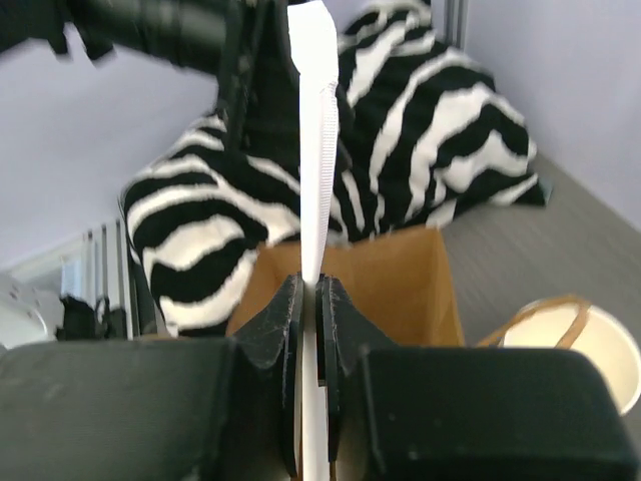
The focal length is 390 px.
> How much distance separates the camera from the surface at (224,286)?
roughly 0.497 m
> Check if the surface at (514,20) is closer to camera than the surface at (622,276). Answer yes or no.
no
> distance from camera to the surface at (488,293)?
roughly 0.537 m
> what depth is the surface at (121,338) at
roughly 0.611 m
